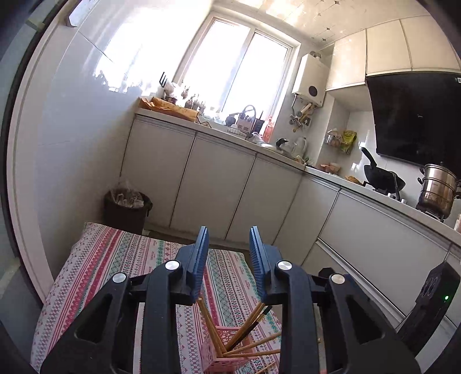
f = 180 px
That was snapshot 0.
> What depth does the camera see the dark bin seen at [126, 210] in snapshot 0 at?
2.5 ft
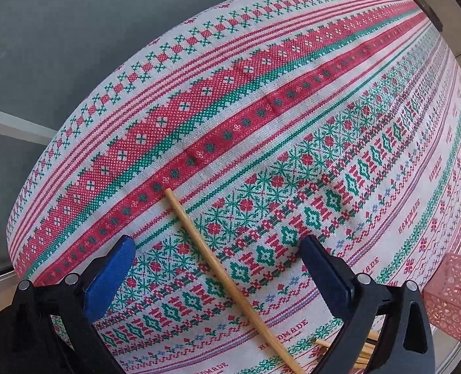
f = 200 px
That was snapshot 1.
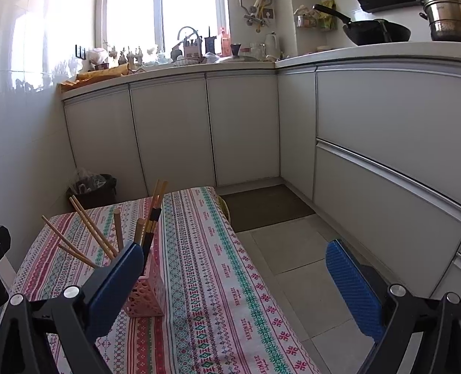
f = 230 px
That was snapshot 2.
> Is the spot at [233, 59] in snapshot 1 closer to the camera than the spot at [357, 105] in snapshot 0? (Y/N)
Y
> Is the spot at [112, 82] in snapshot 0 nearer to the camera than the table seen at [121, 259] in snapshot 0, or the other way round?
the table seen at [121, 259] in snapshot 0
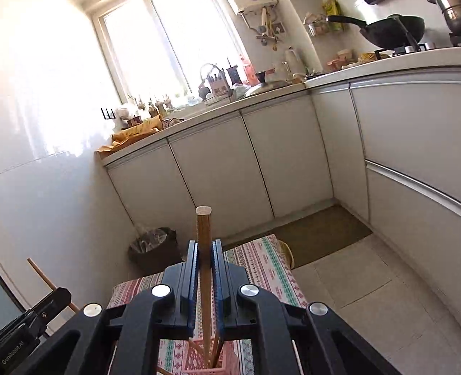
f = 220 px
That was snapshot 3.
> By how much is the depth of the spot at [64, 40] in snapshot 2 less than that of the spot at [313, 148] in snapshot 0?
2.4 ft
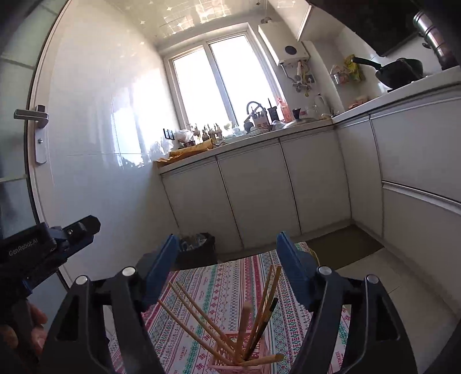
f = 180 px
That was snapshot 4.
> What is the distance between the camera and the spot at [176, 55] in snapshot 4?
5.3 ft
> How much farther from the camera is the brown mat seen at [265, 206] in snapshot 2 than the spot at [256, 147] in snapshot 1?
3.7 ft
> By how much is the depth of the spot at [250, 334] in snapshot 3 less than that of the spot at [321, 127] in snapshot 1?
0.2 ft
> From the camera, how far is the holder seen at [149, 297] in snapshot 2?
1.0 ft
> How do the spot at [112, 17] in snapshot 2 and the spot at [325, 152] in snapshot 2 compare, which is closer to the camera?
the spot at [325, 152] in snapshot 2
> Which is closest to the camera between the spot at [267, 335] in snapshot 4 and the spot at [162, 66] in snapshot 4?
the spot at [267, 335] in snapshot 4
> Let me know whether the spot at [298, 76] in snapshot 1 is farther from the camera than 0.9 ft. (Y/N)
N
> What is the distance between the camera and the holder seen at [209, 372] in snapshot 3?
0.9 ft
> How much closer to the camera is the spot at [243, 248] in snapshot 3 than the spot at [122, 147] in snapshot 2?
1.3 ft
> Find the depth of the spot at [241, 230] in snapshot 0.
4.2 ft
